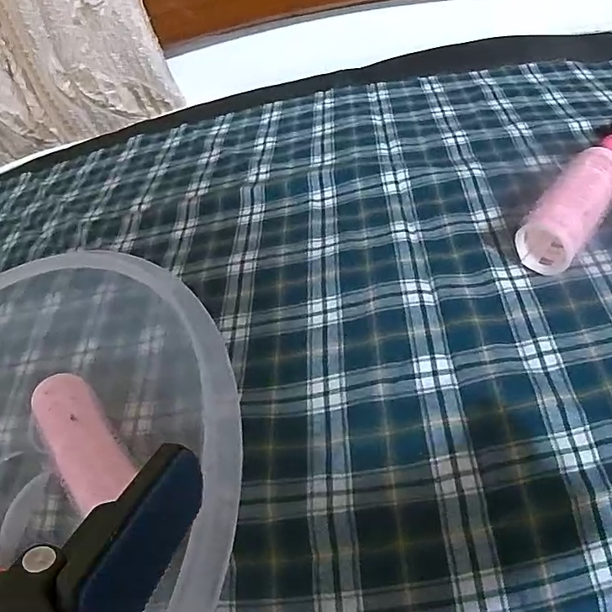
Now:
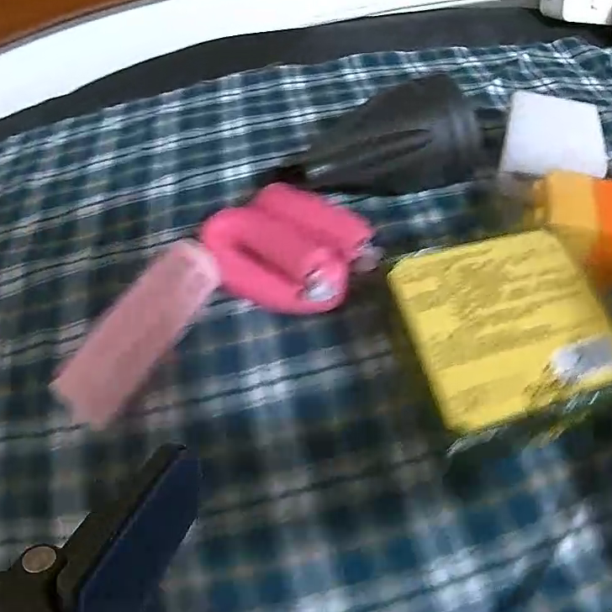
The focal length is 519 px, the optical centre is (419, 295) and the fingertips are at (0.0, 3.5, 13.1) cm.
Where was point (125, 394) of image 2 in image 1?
[584, 243]
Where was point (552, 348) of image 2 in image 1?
out of view
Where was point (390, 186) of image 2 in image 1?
out of view
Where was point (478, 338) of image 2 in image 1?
out of view
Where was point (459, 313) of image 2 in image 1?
out of view
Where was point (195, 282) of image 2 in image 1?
out of view
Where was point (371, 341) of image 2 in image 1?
out of view
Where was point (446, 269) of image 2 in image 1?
out of view
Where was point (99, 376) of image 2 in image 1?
[572, 223]
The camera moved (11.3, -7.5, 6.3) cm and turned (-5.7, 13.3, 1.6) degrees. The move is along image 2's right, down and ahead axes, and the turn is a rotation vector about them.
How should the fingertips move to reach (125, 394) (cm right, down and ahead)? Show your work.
Match in image 1: (584, 243)
Lens distortion: too large to triangulate
Estimated depth ~ 14.6 cm
Right of the camera ~ -9.5 cm
Down from the camera ~ 3.2 cm
Offset = (right, down, depth) - fingertips = (-9.5, 3.2, 14.6) - (0.0, 3.5, 13.1) = (-9.5, -0.3, 1.5) cm
If I closed now, would that point be between the fingertips? no
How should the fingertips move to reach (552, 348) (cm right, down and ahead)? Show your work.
Match in image 1: out of view, so can't triangulate
Estimated depth ~ 14.6 cm
Right of the camera ~ 3.9 cm
Down from the camera ~ 1.5 cm
Offset = (right, down, depth) - fingertips = (3.9, 1.5, 14.6) - (0.0, 3.5, 13.1) = (3.9, -2.0, 1.5) cm
If I closed now, would that point be between the fingertips? no
